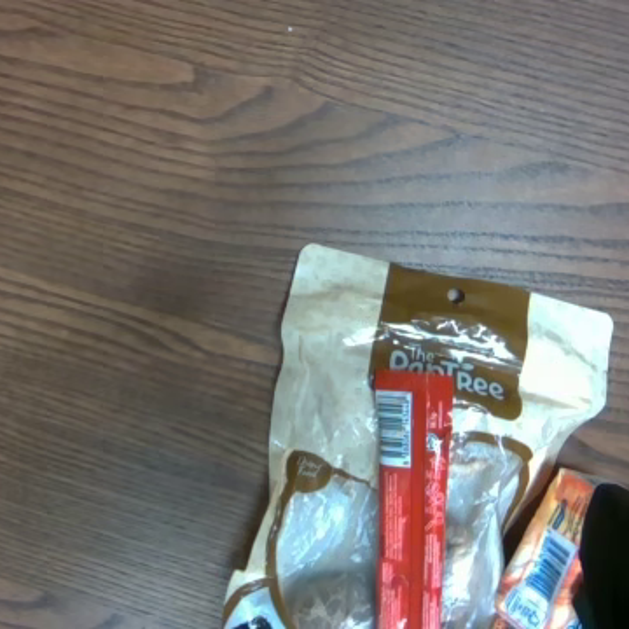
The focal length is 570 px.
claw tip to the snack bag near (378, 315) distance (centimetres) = 18
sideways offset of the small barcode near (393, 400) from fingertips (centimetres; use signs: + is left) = -5
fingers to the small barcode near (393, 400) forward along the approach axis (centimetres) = 14
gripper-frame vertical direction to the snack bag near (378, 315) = down
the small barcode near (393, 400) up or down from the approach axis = down
